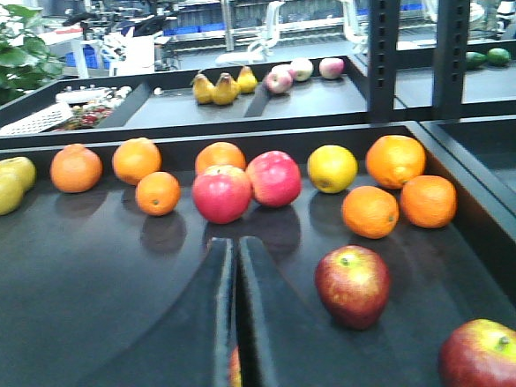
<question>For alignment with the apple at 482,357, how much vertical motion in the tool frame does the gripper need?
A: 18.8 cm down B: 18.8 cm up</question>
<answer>A: 18.8 cm down</answer>
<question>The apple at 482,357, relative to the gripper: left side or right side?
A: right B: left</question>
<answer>A: right</answer>
